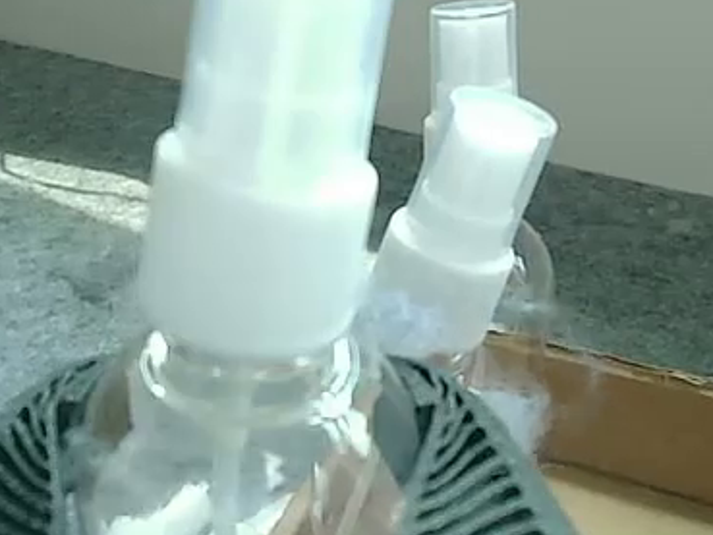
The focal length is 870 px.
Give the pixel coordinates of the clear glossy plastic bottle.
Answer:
(151, 516)

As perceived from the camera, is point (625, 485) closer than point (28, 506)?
No

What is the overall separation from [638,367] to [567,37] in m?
0.186

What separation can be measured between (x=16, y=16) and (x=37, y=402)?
0.490m

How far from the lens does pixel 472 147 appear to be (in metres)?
0.137

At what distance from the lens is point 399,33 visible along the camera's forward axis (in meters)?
0.419

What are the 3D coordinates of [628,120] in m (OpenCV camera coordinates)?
(0.119, -0.065, 0.393)

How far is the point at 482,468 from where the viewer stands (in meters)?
0.100

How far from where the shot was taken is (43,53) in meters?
0.522

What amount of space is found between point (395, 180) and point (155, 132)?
13.0 centimetres

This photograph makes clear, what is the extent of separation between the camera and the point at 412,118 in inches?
17.32

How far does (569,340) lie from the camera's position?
1.042 feet

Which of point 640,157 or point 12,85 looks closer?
point 640,157

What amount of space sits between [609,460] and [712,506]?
0.029 metres

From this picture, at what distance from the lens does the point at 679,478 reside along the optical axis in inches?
10.18

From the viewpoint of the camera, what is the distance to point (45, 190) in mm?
395

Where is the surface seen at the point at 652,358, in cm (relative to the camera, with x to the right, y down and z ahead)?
(10.1, 3.1, 31.3)

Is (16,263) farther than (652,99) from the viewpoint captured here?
No
